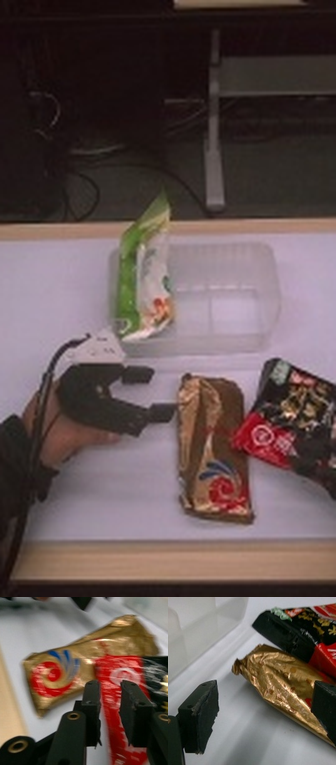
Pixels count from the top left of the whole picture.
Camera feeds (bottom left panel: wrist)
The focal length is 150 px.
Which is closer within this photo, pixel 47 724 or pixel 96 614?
pixel 47 724

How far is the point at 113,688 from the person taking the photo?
15.1cm

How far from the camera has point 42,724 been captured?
6.54 inches

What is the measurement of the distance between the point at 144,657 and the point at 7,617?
0.276 m

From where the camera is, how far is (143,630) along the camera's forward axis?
20.8 centimetres

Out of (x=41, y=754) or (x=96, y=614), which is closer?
(x=41, y=754)

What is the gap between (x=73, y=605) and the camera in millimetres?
320

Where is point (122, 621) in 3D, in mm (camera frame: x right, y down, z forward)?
(57, -88, 220)

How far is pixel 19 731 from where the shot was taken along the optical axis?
174mm

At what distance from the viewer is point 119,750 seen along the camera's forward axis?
0.372 feet

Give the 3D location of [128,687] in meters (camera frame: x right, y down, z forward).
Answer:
(0.027, 0.004, 0.089)

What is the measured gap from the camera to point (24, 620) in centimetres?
29.6

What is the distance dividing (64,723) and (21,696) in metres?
0.144

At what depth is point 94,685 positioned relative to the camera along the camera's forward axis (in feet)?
0.306

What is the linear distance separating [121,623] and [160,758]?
0.198 meters

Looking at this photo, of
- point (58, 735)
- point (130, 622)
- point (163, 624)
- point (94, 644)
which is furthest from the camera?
point (163, 624)

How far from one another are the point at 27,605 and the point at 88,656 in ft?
0.781

